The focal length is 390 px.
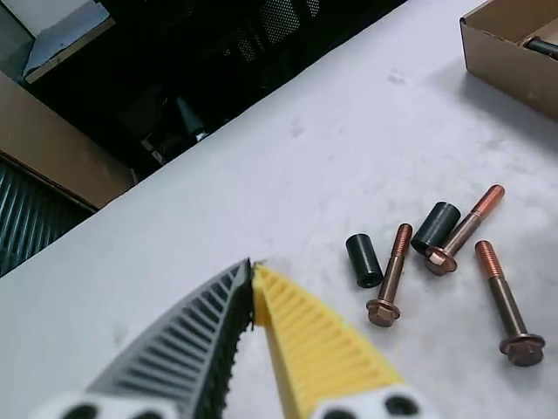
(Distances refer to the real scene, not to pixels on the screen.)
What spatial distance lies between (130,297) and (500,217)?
307 mm

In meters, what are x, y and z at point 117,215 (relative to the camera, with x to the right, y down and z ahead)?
(-0.193, 0.007, 0.467)

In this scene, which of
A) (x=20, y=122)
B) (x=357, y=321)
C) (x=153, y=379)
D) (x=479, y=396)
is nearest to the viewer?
(x=153, y=379)

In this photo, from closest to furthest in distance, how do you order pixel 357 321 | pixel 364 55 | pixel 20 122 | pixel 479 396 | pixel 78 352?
pixel 479 396 → pixel 357 321 → pixel 78 352 → pixel 364 55 → pixel 20 122

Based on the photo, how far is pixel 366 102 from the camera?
381 millimetres

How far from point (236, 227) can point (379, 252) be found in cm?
13.7

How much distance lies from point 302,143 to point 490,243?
0.201 m

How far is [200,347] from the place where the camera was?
0.299ft

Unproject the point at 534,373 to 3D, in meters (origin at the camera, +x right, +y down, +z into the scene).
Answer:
(0.124, 0.080, 0.192)

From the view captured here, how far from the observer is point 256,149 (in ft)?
1.363

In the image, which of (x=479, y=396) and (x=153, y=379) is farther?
(x=479, y=396)

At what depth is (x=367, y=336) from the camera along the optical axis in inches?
9.46

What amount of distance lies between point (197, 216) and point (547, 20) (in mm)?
358

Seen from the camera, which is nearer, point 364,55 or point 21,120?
point 364,55

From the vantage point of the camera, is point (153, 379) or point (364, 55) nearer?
point (153, 379)

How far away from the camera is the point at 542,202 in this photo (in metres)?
0.244

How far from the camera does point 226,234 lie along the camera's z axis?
35.5 centimetres

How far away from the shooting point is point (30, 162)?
1032 mm

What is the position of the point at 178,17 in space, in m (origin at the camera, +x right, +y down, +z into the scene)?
(-0.161, -0.303, 0.625)

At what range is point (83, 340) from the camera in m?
0.353

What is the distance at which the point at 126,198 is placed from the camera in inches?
19.02

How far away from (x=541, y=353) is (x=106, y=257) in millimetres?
388

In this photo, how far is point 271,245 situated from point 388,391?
24.3 cm
